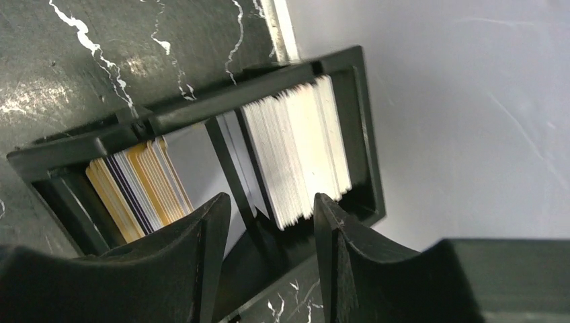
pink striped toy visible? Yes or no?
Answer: no
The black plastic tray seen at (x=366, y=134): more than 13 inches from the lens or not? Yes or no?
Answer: no
